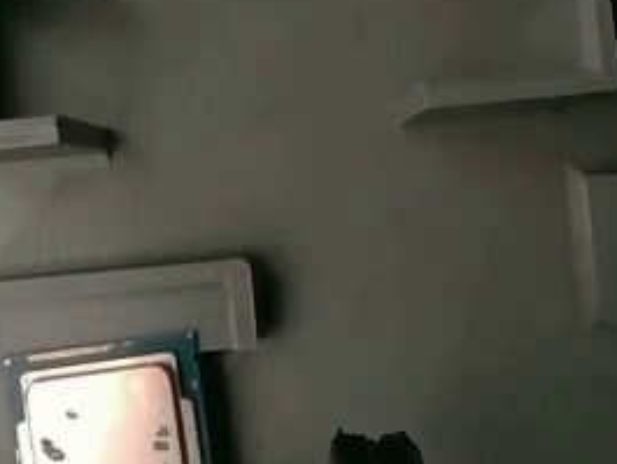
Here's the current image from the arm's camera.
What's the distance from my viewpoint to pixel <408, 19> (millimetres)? 188 mm.
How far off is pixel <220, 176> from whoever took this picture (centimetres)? I'd estimate 19.0 cm.
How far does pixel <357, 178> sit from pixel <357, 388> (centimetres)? Approximately 4.3 cm.
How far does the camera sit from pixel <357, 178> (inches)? Its depth is about 7.5 in.
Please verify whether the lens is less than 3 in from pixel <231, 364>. no
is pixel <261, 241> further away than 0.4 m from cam no
